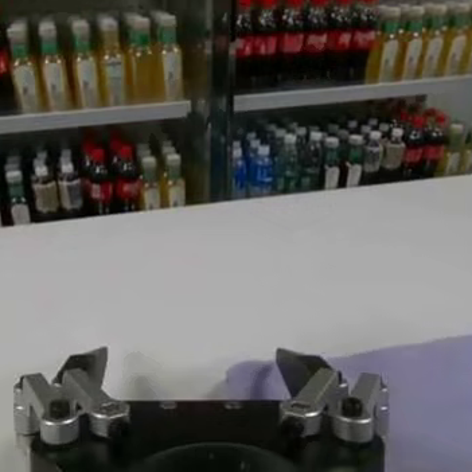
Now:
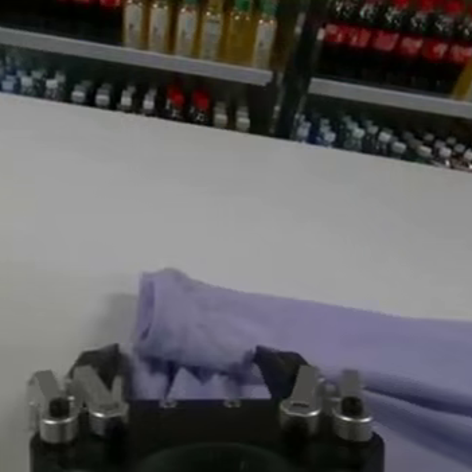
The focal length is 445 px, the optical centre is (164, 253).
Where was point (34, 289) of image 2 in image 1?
out of view
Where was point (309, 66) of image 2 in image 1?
[227, 85]
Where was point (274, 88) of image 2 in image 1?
[198, 116]
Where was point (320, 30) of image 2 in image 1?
[231, 45]
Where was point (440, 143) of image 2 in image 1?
[365, 127]
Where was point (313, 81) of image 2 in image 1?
[235, 99]
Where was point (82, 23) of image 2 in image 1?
out of view
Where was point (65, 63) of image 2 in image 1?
out of view
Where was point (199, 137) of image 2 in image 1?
[192, 224]
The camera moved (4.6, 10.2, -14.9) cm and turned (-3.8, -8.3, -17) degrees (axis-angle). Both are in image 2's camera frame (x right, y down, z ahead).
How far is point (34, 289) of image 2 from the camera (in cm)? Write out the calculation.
In image 1: out of view, so can't triangulate
Depth ~ 27.2 cm
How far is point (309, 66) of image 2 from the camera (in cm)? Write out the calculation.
In image 1: (227, 85)
Lens distortion: small
Without the rotation = (227, 85) rotated by (3.8, 8.3, 17) degrees = (351, 81)
Parallax in x = 351 - 309 = 42 px
Pixels from centre = 351 - 164 = 187 px
Depth = (focal length * move right - pixels from centre * move ahead) / parallax = (445 * 4.6 - 187 * (-14.9)) / 42 = (2047 - (-2786.3)) / 42 = 4833.3 / 42 = 115.1 cm
